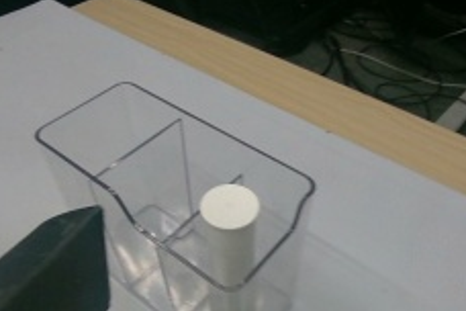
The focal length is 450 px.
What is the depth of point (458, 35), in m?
1.72
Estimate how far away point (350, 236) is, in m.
0.30
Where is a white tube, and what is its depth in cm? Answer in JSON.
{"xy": [229, 201], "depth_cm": 20.2}
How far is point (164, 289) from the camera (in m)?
0.22
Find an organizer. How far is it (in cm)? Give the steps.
Location: (140, 156)
Edge pixels: (66, 112), (293, 293)
Span in the image = sqrt((293 - 66)^2 + (293 - 112)^2) = 290 px
Actual span: about 15.3 cm
Depth = focal length * actual span / span in the image = 450 * 15.3 / 290 = 23.7 cm
